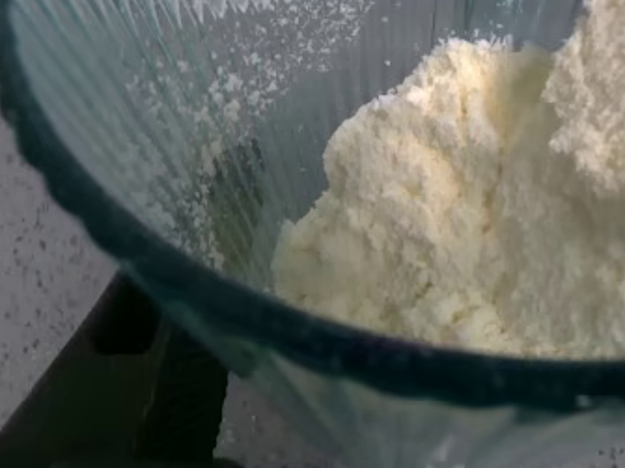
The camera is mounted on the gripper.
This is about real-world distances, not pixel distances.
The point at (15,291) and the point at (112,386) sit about 21 centimetres from each other.
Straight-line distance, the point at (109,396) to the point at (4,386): 20 centimetres.
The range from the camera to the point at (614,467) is 21 centimetres.
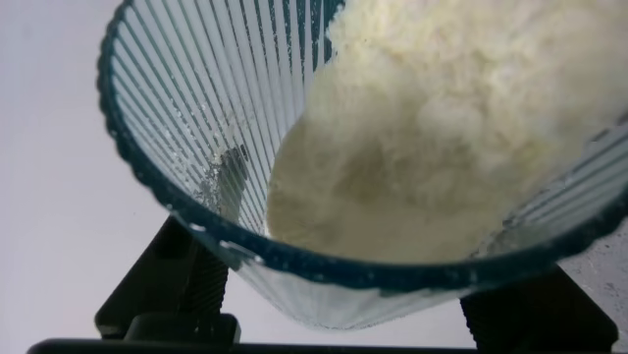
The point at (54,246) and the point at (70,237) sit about 2 centimetres from each other.
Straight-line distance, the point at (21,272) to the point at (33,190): 9 centimetres.
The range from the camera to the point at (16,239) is 32 centimetres.
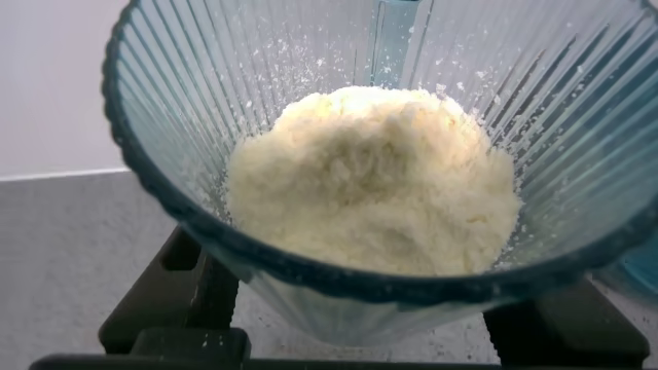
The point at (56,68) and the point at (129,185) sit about 16 centimetres from each other.
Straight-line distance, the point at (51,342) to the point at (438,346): 37 centimetres.
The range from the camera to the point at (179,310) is 7 centimetres.
